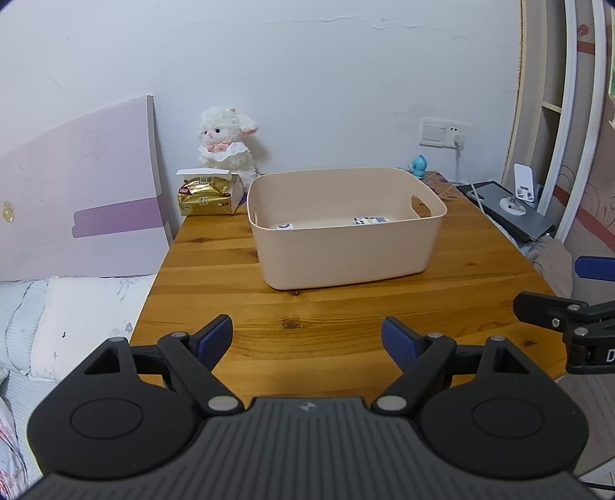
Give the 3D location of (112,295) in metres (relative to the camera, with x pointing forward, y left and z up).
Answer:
(0.732, 0.610, -0.141)

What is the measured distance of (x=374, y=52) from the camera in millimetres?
623

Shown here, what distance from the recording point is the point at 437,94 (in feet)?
2.290

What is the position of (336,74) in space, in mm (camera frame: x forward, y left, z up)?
(658, -73, 469)

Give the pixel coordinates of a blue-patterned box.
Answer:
(369, 220)

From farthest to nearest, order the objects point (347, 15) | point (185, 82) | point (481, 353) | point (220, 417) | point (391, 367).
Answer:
1. point (185, 82)
2. point (347, 15)
3. point (391, 367)
4. point (481, 353)
5. point (220, 417)

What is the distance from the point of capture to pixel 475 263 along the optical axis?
465 millimetres

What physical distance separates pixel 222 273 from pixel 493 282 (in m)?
0.468

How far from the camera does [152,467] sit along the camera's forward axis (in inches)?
1.39

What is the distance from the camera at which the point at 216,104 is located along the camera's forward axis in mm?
672

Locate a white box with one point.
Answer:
(283, 225)

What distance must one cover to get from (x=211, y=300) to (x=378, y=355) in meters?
0.250

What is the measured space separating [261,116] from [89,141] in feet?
1.707

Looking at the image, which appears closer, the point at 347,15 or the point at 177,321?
the point at 177,321

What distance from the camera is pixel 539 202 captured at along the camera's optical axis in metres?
0.748

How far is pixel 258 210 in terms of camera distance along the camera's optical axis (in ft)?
1.626

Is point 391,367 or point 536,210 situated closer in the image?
point 391,367

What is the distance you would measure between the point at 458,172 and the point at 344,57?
21.04 inches

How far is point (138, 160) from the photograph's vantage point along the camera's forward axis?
653 mm
